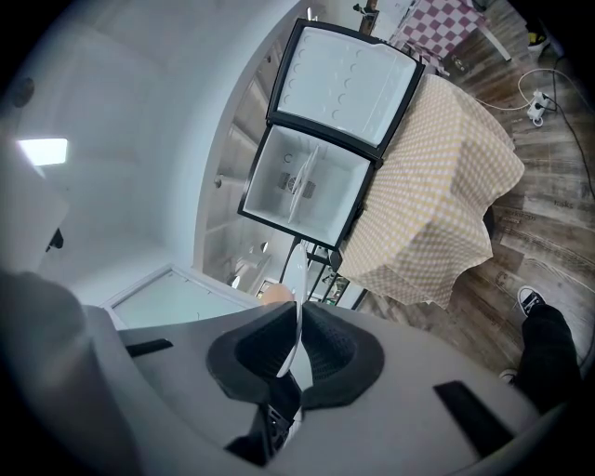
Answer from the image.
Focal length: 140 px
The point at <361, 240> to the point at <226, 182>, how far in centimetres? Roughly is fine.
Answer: 379
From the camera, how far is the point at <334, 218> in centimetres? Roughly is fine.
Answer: 74
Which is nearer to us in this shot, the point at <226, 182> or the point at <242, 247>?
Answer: point at <226, 182>
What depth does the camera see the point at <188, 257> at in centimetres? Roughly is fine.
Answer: 163
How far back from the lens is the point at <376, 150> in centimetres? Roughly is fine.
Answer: 43
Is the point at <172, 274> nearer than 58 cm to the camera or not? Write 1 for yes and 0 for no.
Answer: 0
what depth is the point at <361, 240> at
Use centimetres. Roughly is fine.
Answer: 49
